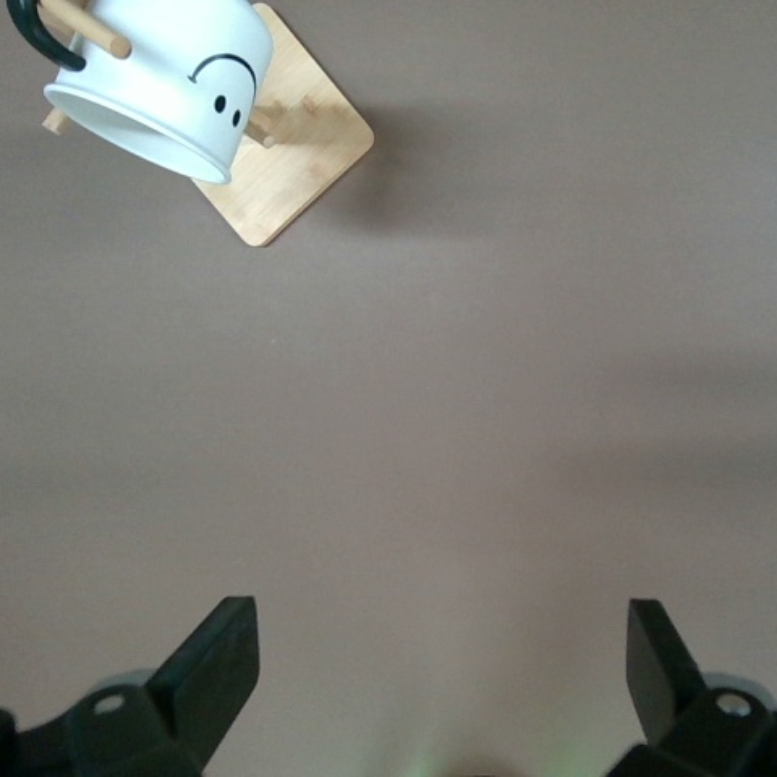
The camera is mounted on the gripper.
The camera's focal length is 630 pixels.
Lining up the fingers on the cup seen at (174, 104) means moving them 0.15 m to the left and 0.20 m up.
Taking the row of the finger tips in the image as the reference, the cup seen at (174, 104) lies above it.
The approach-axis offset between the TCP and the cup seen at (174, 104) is 0.17 m.
